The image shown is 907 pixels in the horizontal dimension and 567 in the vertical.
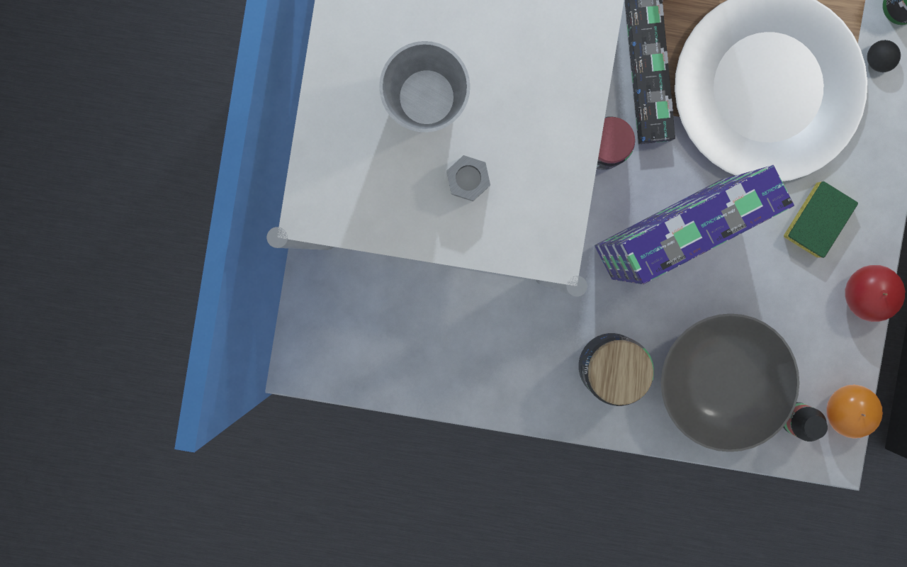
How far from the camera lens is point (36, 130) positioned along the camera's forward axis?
2.441m

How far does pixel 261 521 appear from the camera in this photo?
245.8 centimetres

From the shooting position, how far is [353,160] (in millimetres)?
1217

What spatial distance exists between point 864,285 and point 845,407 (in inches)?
6.36

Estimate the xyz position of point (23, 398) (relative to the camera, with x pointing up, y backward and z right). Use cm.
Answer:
(-22.6, -245.3, -84.3)

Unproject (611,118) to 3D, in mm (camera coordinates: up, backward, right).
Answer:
(211, -1593, 201)

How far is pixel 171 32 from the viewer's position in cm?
243.6

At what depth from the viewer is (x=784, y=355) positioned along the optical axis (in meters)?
1.656

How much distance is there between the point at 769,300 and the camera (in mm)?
1697

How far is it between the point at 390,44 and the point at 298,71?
1.106 ft

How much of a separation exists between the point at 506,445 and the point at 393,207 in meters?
1.306

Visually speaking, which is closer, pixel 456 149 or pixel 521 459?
pixel 456 149

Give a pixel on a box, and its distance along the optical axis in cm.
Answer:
(694, 225), 140.9 cm

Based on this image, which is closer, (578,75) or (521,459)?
(578,75)

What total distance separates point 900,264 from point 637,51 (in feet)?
3.430

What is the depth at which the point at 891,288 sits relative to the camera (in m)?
1.628

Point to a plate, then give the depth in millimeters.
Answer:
(771, 86), 1686 millimeters

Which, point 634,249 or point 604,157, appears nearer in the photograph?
point 634,249

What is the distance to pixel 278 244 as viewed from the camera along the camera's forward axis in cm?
121.9
